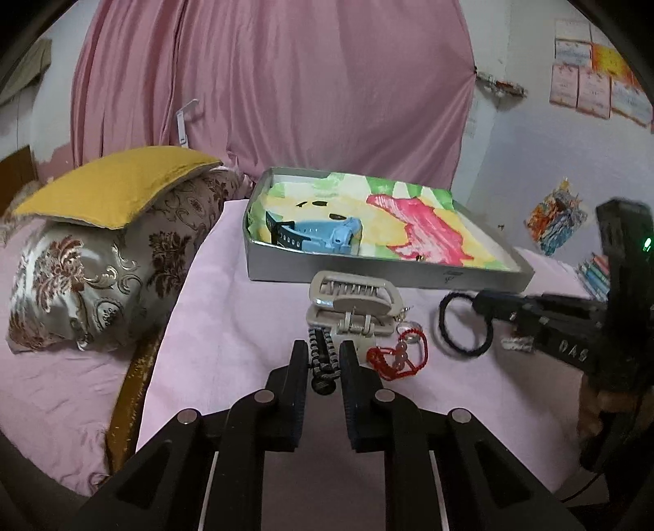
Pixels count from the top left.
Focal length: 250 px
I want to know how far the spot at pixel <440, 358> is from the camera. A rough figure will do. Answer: 170 mm
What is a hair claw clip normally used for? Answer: Holding hair in place
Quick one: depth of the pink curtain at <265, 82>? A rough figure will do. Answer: 921 mm
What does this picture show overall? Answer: A robot-style gripper reaches toward small accessories and a shallow box on a cloth-covered surface in a room with cushions and a curtain.
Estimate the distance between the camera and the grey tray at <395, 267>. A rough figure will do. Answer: 202 mm
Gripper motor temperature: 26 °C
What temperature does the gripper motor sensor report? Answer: 26 °C
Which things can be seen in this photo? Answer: There are cushions, a curtain, a box with a colourful painted inside, a blue watch, a claw clip, a red bracelet, a black loop, papers on the wall and a black gripper.
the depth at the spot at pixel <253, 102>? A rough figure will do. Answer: 985 mm
